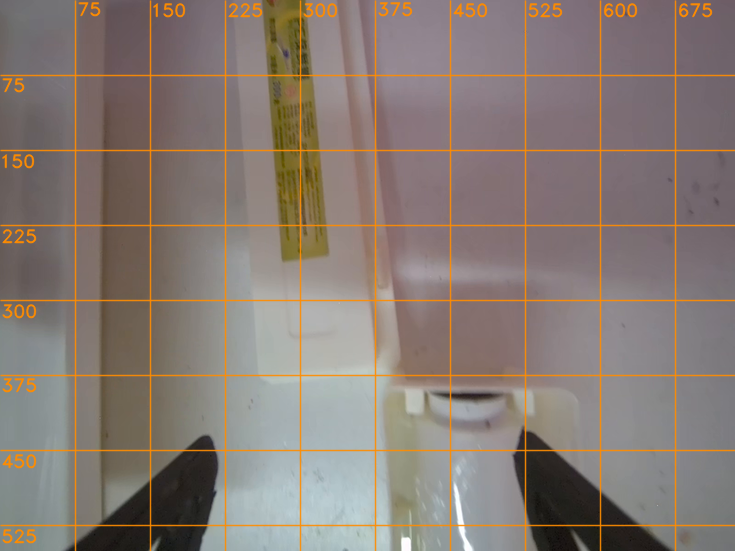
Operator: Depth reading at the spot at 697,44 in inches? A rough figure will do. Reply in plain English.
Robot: From the viewpoint of this photo, the spot at 697,44 is 9 in away.
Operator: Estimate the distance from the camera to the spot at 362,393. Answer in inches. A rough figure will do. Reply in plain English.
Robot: The depth of the spot at 362,393 is 8 in.
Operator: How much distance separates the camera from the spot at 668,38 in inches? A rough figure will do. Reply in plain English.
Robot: The distance between the lens and the spot at 668,38 is 9 in.
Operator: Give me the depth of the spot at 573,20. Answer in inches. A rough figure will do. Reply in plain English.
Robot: The camera is separated from the spot at 573,20 by 9 in.
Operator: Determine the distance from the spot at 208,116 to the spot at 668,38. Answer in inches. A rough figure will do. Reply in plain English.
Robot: Taking depth into account, the spot at 208,116 and the spot at 668,38 are 14 in apart.
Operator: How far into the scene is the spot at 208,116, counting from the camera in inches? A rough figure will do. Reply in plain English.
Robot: The depth at the spot at 208,116 is 10 in.
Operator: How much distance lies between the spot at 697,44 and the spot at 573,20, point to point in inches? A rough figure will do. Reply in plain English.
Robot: Between the spot at 697,44 and the spot at 573,20, the distance is 3 in.
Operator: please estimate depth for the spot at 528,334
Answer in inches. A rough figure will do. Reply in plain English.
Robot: The camera is separated from the spot at 528,334 by 8 in.
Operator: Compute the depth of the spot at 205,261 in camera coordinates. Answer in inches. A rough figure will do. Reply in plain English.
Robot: The camera is separated from the spot at 205,261 by 9 in.
